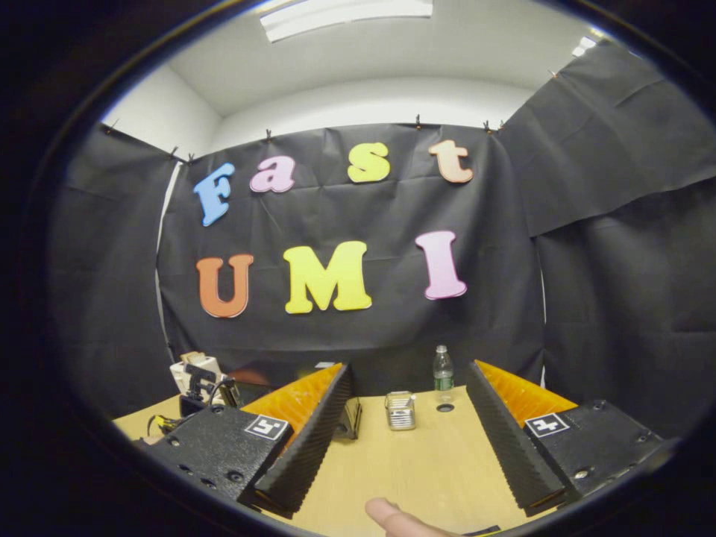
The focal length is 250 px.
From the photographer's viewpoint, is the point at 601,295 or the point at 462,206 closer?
the point at 601,295

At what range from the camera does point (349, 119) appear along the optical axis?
1.12m

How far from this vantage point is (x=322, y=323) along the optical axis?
0.91m

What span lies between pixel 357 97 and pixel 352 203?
1057mm

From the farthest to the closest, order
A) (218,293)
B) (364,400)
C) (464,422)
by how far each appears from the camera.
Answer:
1. (218,293)
2. (364,400)
3. (464,422)

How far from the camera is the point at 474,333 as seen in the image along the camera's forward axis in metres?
0.84

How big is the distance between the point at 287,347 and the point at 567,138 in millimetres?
1505

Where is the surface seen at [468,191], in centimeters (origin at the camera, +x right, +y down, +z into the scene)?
(50.1, -41.8, 97.2)

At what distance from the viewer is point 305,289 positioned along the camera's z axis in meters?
0.95

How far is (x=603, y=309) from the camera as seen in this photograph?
477 millimetres

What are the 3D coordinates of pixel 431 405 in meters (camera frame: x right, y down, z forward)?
(0.216, 0.506, 0.628)

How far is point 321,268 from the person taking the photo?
96.5 centimetres

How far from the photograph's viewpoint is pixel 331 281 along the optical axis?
0.95 meters

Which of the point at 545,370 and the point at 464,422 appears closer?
the point at 464,422

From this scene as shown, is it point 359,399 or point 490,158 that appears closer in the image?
point 359,399

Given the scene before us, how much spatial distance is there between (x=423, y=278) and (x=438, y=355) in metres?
0.36

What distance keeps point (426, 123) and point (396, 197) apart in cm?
61.3

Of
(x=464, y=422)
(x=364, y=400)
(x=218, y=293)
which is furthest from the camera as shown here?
(x=218, y=293)

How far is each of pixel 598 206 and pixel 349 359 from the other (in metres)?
1.14

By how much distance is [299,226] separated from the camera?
1.01 m

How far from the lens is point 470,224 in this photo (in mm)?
926

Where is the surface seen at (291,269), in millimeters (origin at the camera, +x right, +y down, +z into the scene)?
(-278, 4, 971)

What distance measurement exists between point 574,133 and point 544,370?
3.995ft
